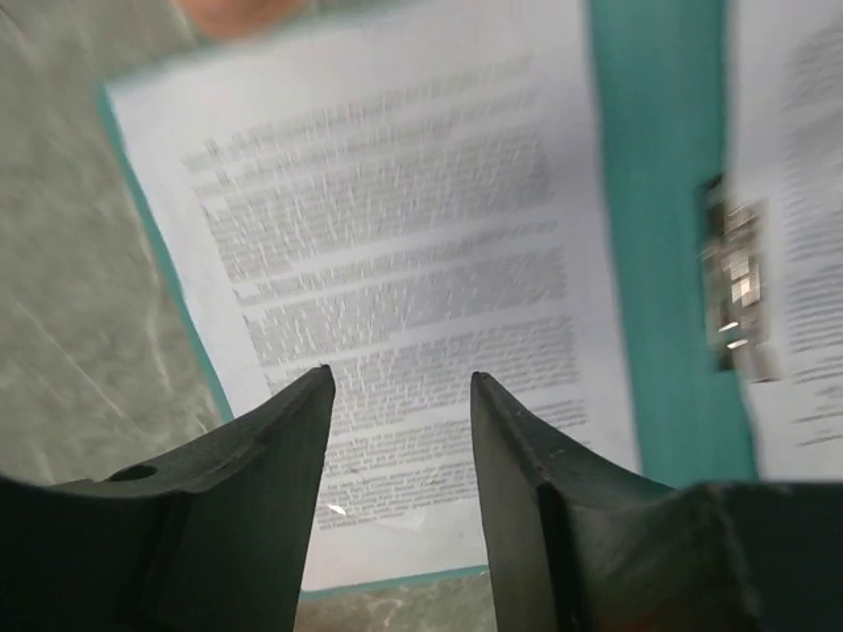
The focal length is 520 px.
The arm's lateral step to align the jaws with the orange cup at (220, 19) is 0.08 metres left.
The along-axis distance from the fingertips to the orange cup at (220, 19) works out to 0.16 metres.
